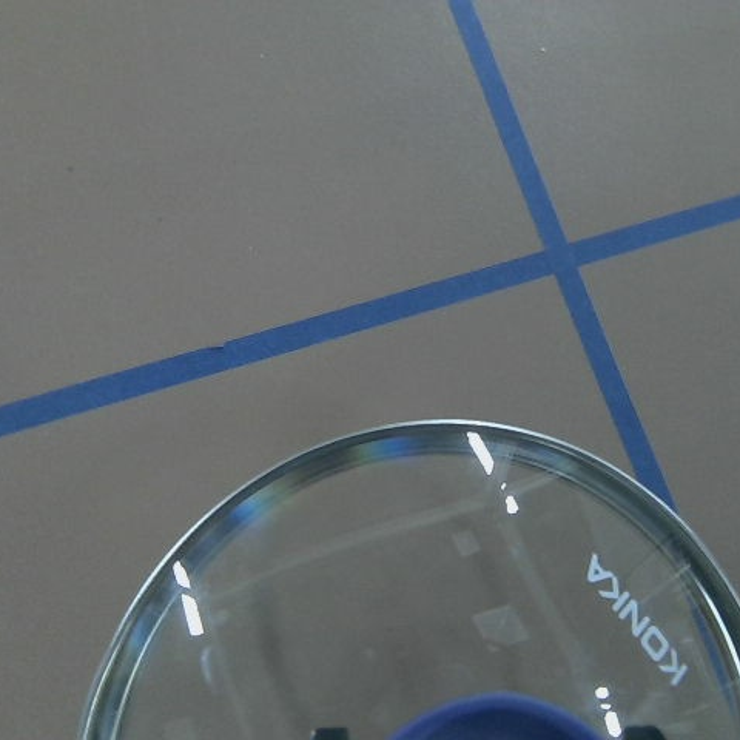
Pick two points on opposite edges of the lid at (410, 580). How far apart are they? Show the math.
Actual size: about 16.2 cm
Endpoints: (148, 580), (725, 580)
Apparent size = 725 - 148 = 577 px
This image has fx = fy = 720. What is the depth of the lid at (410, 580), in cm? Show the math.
Depth = focal length * actual size / apparent size = 720 * 16.2 / 577 = 20.2 cm
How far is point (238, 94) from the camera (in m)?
0.275
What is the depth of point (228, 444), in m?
0.247
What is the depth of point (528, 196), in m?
0.286
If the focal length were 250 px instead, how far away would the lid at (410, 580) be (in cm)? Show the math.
Depth = focal length * actual size / apparent size = 250 * 16.2 / 577 = 7.0 cm
